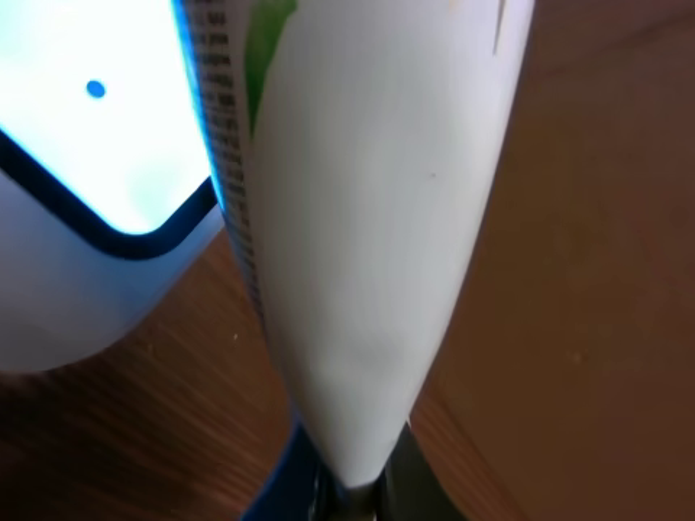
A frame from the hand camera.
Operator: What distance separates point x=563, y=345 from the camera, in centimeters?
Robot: 30.1
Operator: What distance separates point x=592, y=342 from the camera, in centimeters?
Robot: 29.2
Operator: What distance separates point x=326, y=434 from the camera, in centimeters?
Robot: 7.0
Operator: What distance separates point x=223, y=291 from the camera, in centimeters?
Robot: 21.3
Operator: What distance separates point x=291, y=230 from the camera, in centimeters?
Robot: 5.9
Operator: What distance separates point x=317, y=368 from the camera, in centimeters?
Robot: 6.7
